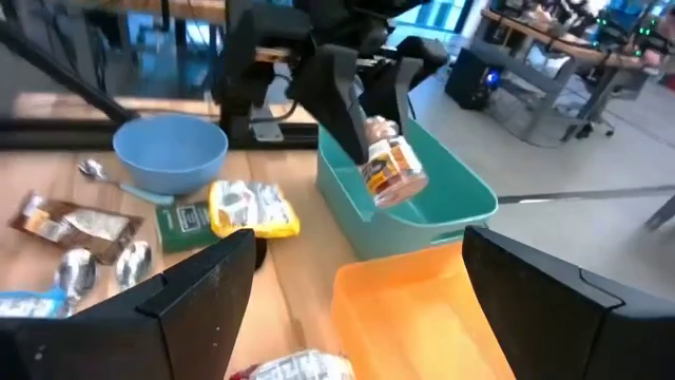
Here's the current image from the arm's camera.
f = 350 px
A grasp on the small jar requires a jaw opening of about 3.8 cm.
The maximum extent of the small jar is roughly 6.4 cm.
From the small jar at pixel (392, 170) to the packet at pixel (76, 226) it is 39.7 cm.
Of the pair the orange bin and the small jar, the one farther out is the orange bin.
Relative to the camera, the packet at pixel (76, 226) sits at a depth of 41.0 cm.
